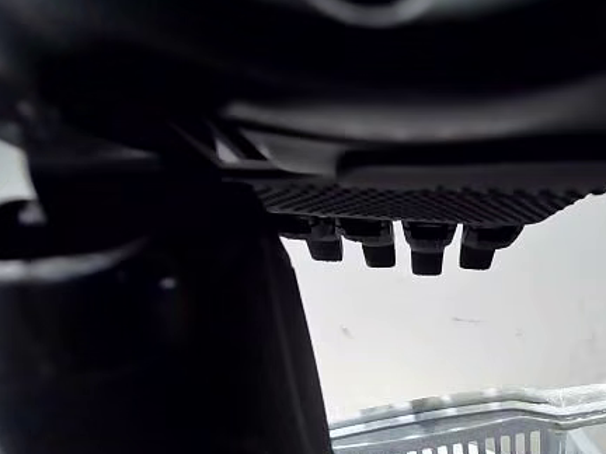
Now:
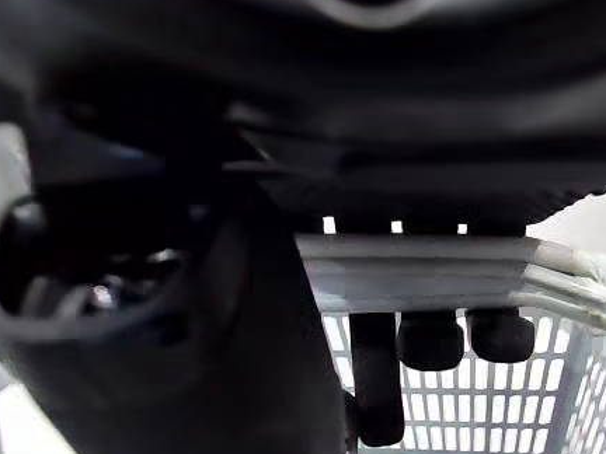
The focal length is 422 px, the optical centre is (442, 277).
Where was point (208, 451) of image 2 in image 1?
on the gripper
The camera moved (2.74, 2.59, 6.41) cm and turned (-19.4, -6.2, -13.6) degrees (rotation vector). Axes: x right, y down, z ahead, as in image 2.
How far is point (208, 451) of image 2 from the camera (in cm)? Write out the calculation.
In image 1: it moves with the camera, so can't triangulate
Estimated depth ≈ 5.1 cm
